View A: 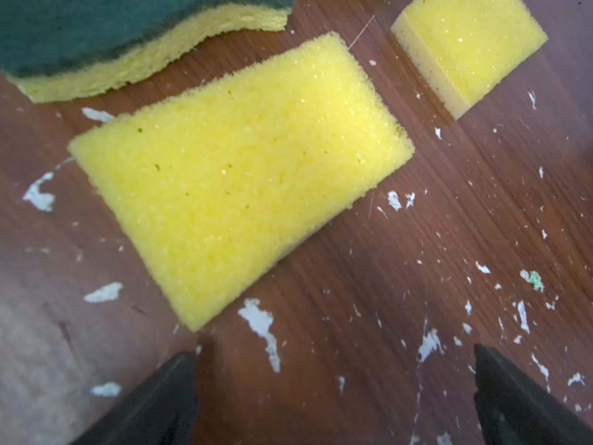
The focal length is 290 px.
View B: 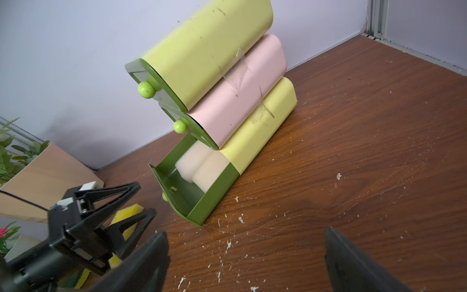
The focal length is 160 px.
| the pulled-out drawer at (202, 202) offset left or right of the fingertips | left 6 cm |
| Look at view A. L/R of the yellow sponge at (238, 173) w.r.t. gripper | left |
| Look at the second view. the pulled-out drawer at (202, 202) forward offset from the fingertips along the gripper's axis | 14 cm |
